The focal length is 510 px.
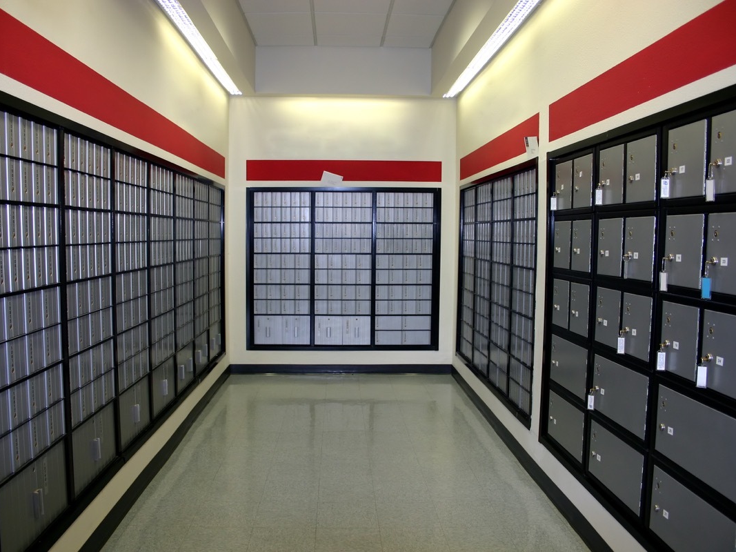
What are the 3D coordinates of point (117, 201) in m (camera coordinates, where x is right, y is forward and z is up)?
(-1.46, 2.93, 0.43)

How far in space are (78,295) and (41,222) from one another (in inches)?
17.8

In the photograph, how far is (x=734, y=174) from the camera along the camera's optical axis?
1778mm

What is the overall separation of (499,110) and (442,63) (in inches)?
45.0

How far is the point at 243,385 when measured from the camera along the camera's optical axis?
5.65 m

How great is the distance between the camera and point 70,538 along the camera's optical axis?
235cm

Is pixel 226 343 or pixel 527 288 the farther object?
pixel 226 343

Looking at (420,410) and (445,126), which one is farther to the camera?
(445,126)

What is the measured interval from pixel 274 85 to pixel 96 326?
3.85m

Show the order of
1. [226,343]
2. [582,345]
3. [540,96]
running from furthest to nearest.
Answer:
[226,343], [540,96], [582,345]

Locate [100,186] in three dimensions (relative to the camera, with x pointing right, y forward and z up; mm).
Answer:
(-1451, 2719, 484)

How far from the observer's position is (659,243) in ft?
7.25

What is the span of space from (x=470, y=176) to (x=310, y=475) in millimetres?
3362

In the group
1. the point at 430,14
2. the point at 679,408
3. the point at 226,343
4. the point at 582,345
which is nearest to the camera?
the point at 679,408

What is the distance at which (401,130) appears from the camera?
6.02 m

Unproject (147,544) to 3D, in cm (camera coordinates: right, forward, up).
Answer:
(-117, 267, -142)

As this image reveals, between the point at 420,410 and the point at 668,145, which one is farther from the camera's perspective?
the point at 420,410

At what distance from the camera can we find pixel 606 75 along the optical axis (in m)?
2.66

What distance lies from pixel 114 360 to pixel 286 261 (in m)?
3.28

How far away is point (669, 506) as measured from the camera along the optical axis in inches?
83.2

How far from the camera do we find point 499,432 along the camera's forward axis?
426 centimetres

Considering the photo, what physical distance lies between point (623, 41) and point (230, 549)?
127 inches

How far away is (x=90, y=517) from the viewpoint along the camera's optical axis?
2.54m
